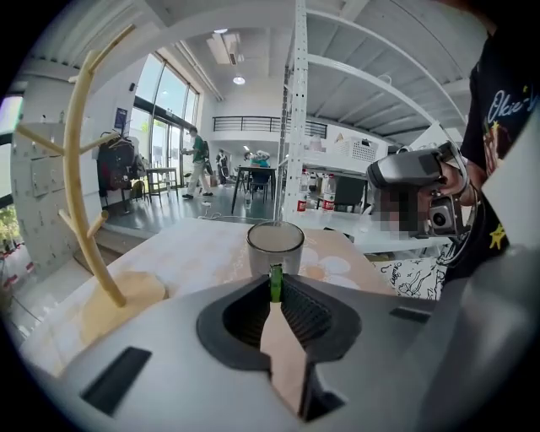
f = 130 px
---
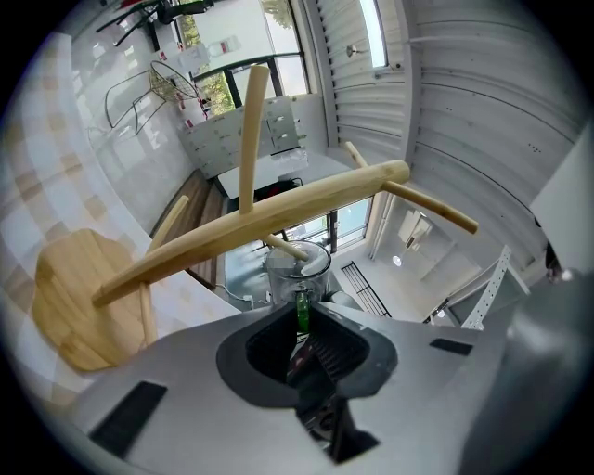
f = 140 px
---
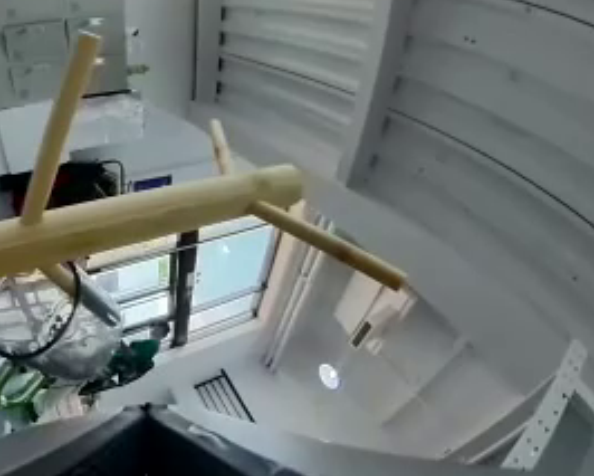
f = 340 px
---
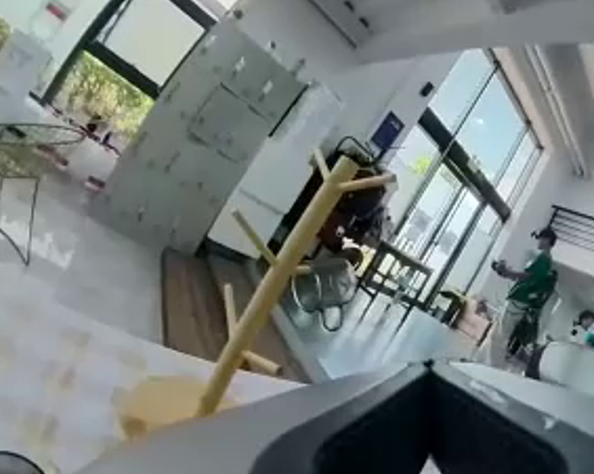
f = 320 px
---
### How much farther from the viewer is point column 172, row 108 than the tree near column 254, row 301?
Around 2.16 m

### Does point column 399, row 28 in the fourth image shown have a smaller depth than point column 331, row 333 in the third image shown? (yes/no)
Yes

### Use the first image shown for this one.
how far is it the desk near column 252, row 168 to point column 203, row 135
Around 5.12 m

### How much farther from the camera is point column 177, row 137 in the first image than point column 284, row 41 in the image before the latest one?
1.28 m

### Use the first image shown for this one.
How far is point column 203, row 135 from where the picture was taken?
Around 4.96 m

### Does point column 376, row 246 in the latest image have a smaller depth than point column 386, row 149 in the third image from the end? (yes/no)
No

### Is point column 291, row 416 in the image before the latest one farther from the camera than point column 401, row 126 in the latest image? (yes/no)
Yes

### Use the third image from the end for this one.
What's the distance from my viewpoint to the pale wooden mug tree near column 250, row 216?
Around 0.07 m

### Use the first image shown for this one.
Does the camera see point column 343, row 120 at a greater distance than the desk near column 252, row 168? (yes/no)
No

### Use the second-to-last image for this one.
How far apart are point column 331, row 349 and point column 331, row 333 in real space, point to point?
Around 0.37 m

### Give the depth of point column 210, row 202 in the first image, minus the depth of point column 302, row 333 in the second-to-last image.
-5.19 m

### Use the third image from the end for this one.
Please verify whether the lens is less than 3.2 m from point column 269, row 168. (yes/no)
Yes

